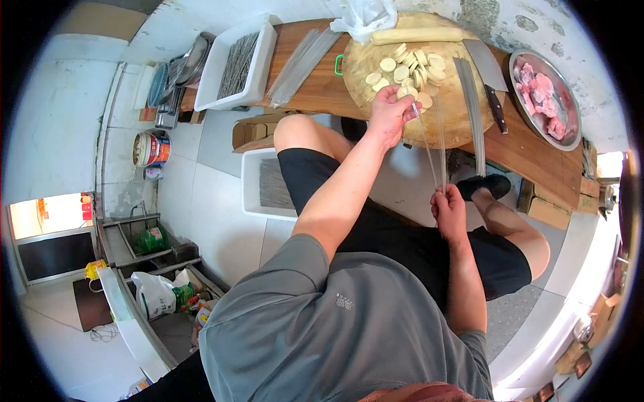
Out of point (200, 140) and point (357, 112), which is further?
point (200, 140)

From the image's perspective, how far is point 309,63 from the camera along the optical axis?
1.924 ft

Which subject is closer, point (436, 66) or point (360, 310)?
point (360, 310)

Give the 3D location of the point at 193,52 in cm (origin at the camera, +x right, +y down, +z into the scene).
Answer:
(-59.1, -70.5, 61.2)

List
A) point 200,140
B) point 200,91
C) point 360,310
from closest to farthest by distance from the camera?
point 360,310
point 200,91
point 200,140

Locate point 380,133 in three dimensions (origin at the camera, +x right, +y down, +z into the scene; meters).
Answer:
(0.103, -0.127, 0.340)

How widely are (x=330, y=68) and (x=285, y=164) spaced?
1.261 feet

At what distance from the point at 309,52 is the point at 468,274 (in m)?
0.81

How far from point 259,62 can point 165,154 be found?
1393 mm

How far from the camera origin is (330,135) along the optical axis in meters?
0.52

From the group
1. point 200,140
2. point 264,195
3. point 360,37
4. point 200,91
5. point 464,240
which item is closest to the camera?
point 464,240

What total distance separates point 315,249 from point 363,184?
5.66 inches

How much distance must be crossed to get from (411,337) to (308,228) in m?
0.23

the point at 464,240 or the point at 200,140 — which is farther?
the point at 200,140

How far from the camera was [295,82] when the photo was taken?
2.000 ft

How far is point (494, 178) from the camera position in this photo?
597mm

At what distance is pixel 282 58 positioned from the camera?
2.101ft

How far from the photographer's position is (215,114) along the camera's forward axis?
1.17 meters

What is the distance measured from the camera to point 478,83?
340 mm

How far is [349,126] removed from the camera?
30.59 inches

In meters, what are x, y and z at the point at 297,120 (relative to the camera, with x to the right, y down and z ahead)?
(-0.055, -0.186, 0.426)

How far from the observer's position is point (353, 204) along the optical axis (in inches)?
14.33

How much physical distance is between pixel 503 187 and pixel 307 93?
800mm
